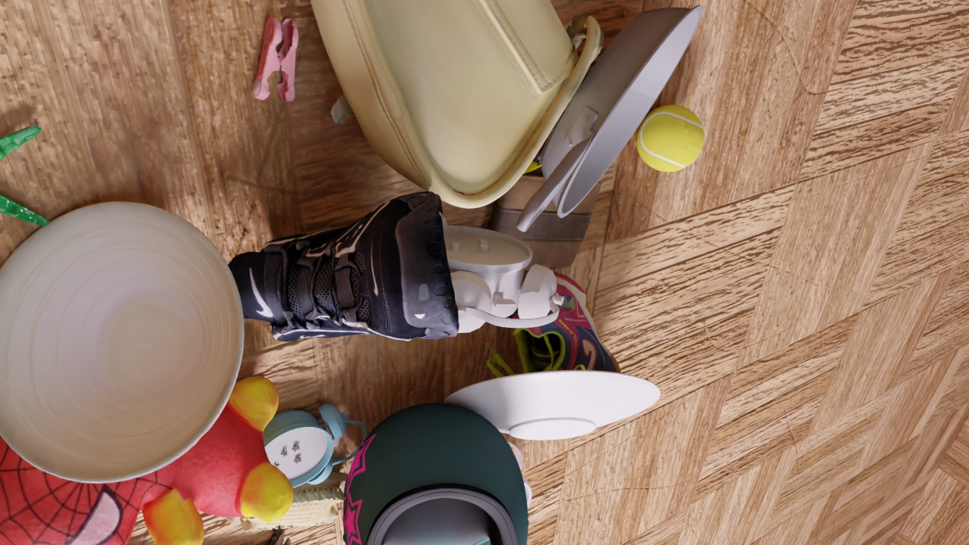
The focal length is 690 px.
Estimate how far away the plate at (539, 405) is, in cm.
73.1
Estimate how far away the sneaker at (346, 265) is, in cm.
47.8
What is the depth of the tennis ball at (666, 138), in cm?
68.7
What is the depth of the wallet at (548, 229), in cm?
67.9
